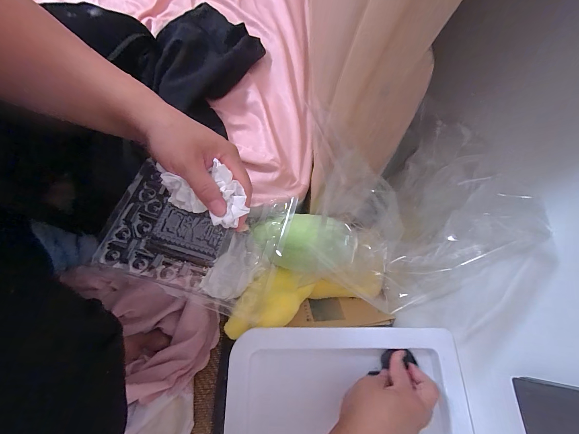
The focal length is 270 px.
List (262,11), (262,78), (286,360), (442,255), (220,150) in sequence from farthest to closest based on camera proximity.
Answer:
(262,11) > (262,78) > (286,360) > (442,255) > (220,150)

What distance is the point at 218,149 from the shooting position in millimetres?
260

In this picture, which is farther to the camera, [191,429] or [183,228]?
[191,429]

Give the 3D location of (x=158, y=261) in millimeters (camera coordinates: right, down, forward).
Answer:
(-131, 45, 272)

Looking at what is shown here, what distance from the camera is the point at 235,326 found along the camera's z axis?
409 mm

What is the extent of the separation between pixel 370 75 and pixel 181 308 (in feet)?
1.327

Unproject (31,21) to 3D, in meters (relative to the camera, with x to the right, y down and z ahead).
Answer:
(-0.216, -0.165, 0.229)

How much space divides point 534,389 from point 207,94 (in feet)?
1.791

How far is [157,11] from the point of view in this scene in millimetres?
523

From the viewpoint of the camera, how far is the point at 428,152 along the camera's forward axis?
0.314 m

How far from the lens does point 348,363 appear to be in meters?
0.351

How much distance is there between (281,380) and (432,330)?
0.662ft

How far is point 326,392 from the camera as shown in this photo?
0.342 metres

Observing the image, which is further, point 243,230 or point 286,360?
point 286,360

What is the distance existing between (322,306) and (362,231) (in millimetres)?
231

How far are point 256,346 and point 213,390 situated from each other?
0.489 feet

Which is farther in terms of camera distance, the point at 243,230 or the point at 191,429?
the point at 191,429

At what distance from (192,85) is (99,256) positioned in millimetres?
317

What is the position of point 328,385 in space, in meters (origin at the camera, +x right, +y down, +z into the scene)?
(0.049, 0.214, 0.345)

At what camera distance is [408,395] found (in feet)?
0.913

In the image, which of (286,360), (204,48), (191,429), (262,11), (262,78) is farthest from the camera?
(262,11)

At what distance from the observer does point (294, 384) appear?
34.4 centimetres

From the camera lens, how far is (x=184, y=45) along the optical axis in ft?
1.404
